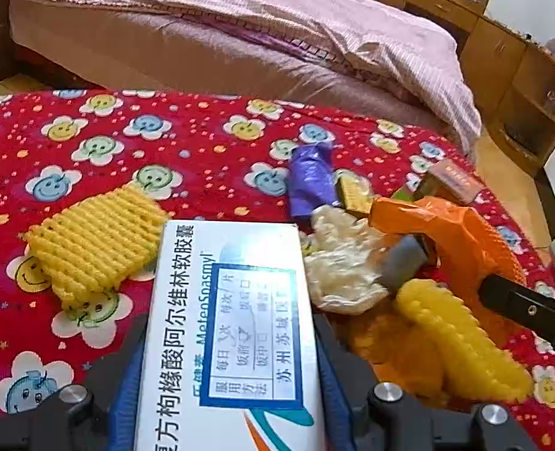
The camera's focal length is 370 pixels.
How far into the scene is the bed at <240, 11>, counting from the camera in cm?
91.9
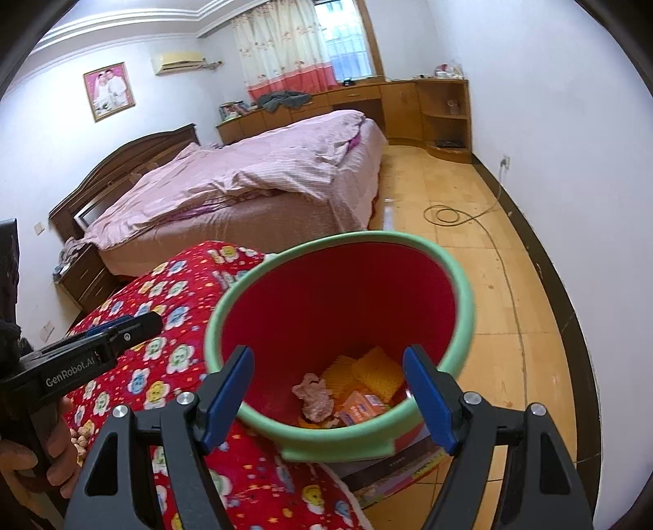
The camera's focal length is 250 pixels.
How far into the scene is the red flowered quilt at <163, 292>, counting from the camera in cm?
34.0
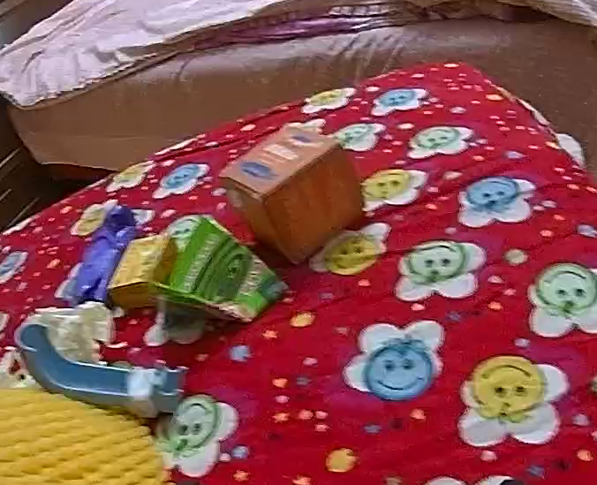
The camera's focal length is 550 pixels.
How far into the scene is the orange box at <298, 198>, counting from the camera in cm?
24.9
